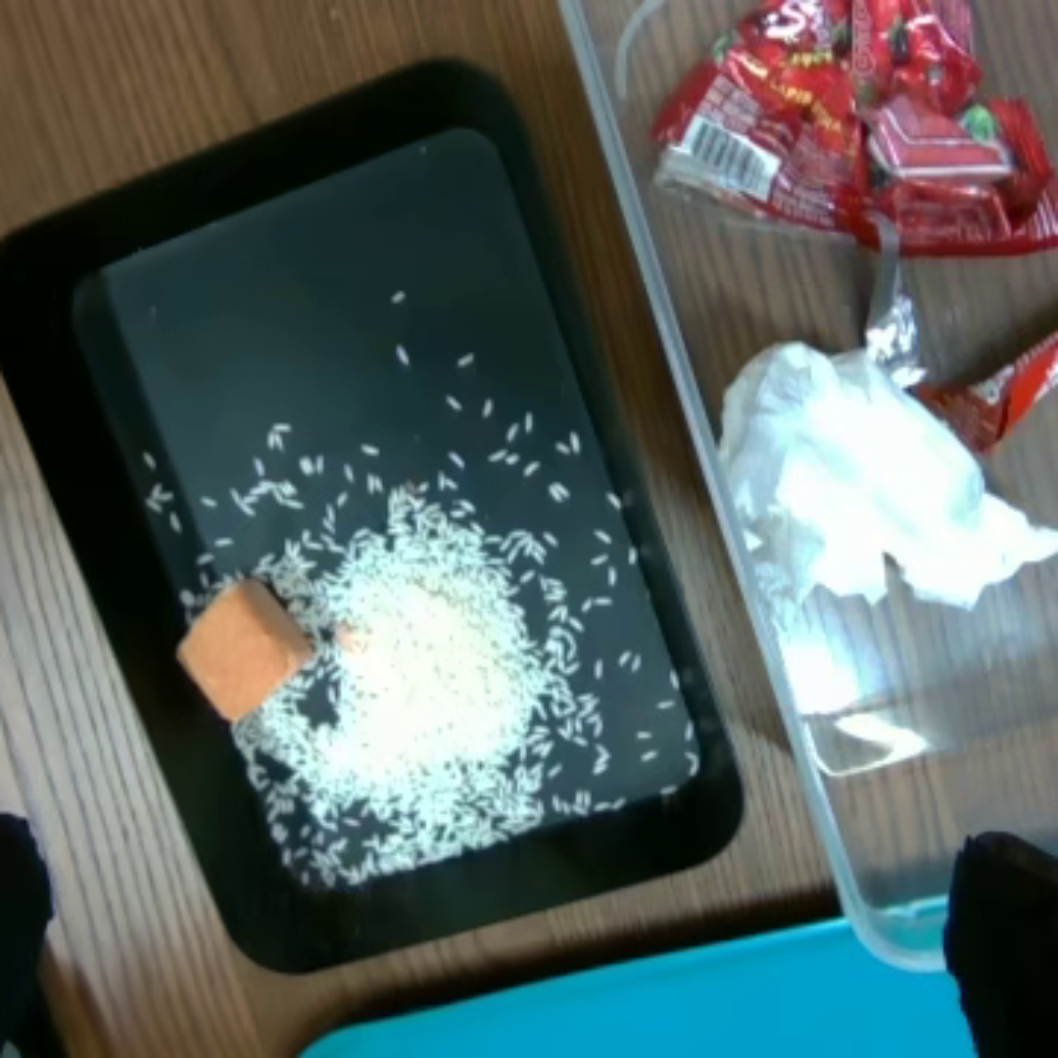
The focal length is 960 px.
Is the gripper opening of 100 millimetres too narrow to fit around the black tray at (224,333)?
=> Yes
Is it left or right that the black tray at (224,333) needs to move in order to be horizontally centred in the image?
=> Right
